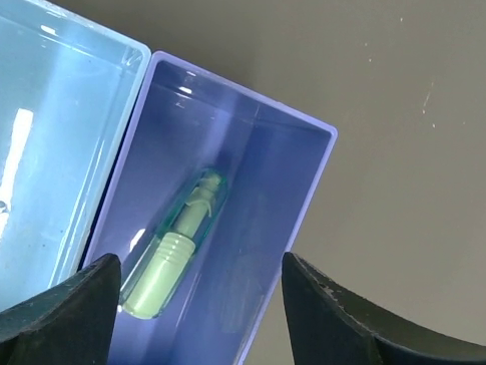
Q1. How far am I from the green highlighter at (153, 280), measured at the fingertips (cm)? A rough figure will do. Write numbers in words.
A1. six centimetres

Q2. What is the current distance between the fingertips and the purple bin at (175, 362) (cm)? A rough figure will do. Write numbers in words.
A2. nine centimetres

